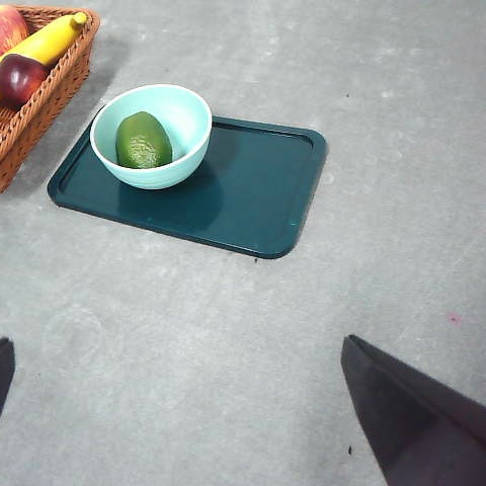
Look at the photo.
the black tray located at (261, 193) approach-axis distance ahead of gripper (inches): 13.1
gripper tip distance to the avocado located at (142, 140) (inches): 14.0
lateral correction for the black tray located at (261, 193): right
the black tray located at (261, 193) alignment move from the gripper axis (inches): 3.2 to the right, 1.8 down
